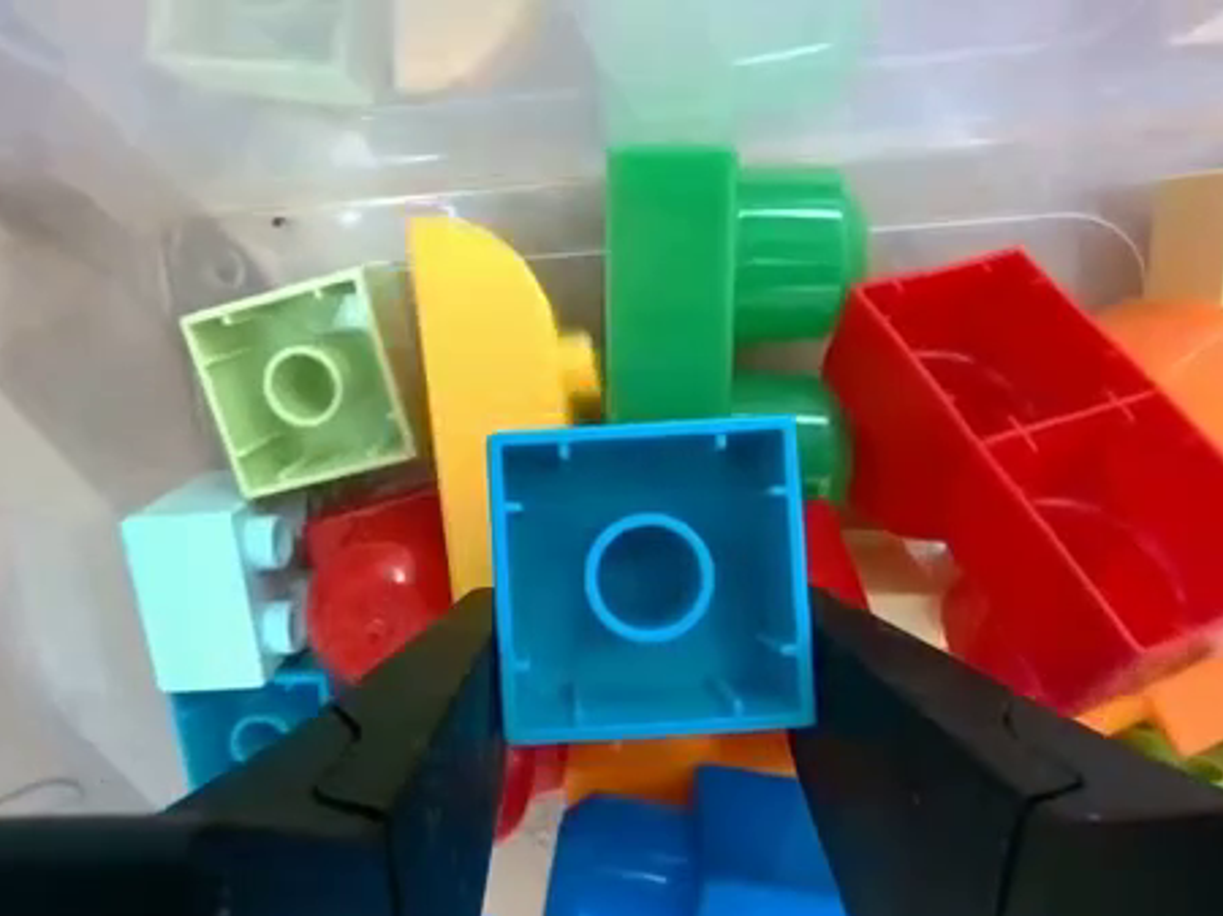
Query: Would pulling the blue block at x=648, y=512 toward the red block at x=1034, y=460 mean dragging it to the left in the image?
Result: no
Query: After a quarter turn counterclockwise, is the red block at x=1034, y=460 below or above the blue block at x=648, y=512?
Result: above
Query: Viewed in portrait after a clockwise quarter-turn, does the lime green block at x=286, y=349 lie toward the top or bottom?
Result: top
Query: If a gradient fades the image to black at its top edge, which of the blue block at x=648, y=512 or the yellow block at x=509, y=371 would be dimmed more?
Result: the yellow block
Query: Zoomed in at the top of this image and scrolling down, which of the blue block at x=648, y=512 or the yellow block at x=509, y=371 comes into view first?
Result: the yellow block
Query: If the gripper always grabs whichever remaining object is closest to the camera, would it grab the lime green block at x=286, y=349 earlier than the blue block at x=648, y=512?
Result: no
